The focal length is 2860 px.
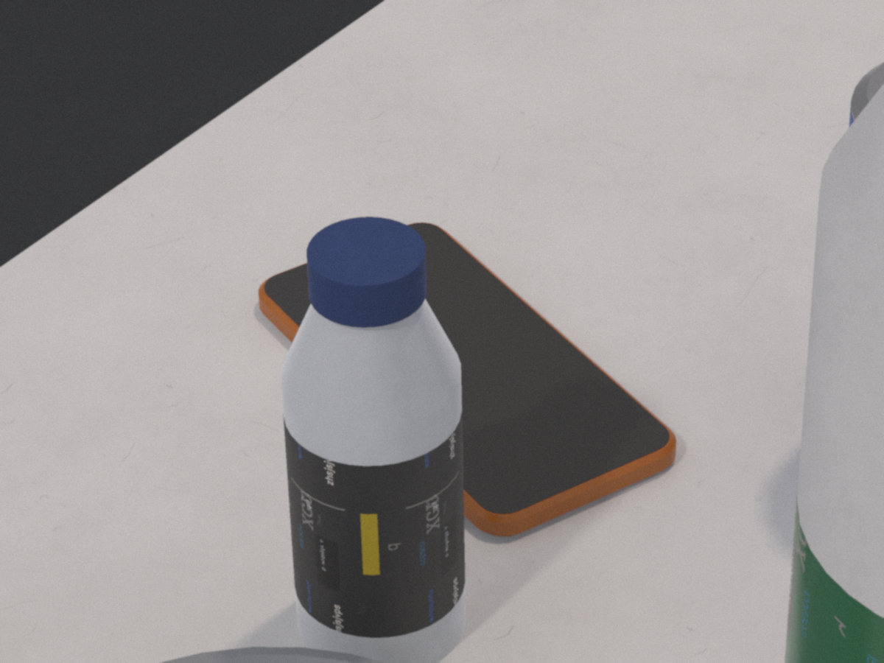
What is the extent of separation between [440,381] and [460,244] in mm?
198

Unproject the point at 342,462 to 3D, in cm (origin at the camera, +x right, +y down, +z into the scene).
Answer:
(-2.5, 3.3, 73.3)

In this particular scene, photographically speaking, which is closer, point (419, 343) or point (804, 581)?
point (804, 581)

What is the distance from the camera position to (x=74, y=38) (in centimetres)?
285.4

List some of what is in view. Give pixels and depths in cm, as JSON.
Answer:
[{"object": "bottle", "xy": [374, 451], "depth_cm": 72.9}]

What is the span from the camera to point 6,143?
2.704 metres

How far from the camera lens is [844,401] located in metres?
0.549

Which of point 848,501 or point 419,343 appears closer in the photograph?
point 848,501

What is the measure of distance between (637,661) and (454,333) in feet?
0.484

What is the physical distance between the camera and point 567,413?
854 millimetres

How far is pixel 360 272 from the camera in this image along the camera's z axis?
0.713 meters

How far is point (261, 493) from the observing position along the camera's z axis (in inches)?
33.07

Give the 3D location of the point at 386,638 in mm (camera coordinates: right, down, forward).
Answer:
(-15, 82, 768)

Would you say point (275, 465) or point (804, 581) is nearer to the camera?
point (804, 581)

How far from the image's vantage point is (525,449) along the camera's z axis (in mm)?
841

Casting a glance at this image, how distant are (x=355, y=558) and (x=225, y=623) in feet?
0.203

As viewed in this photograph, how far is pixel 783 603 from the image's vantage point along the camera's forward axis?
79.8 centimetres

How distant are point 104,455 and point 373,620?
129 mm
